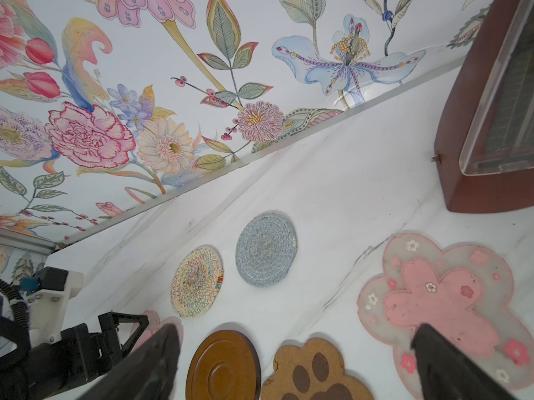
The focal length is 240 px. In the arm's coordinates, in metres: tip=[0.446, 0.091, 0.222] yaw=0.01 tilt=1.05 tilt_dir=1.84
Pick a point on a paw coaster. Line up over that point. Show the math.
Paw coaster: at (310, 395)
Where the gripper would land: (370, 345)
Offset right in the picture: about -0.070 m
Offset up in the picture: about -0.043 m
Picture right, in the arm's axes = (cos(yaw), sin(yaw)) = (cos(0.01), sin(0.01)) = (1.000, 0.010)
Picture up, in the arm's axes = (-sin(yaw), cos(yaw)) = (-0.010, 1.000)
Move = offset right * picture right + offset up * picture up = -0.070 * (1.000, 0.010) + (-0.043) * (-0.010, 1.000) = (-0.070, -0.044) m
Target = tip + move = (0.446, 0.091) + (-0.070, -0.044) = (0.376, 0.047) m
Distance to move = sqrt((-0.070)^2 + (-0.044)^2) = 0.083 m
Already lined up (within 0.02 m)? 0.083 >= 0.02, so no
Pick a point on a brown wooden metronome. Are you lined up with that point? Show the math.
Brown wooden metronome: at (519, 100)
Where the gripper would land: (370, 345)
Offset right in the picture: about 0.150 m
Offset up in the picture: about 0.143 m
Picture right, in the arm's axes = (cos(yaw), sin(yaw)) = (cos(0.01), sin(0.01)) = (1.000, 0.010)
Picture up, in the arm's axes = (-sin(yaw), cos(yaw)) = (-0.010, 1.000)
Move = offset right * picture right + offset up * picture up = 0.150 * (1.000, 0.010) + 0.143 * (-0.010, 1.000) = (0.149, 0.144) m
Target = tip + move = (0.446, 0.091) + (0.149, 0.144) = (0.595, 0.235) m
Distance to move = sqrt(0.149^2 + 0.144^2) = 0.207 m
Lined up (within 0.02 m)? 0.207 >= 0.02, so no
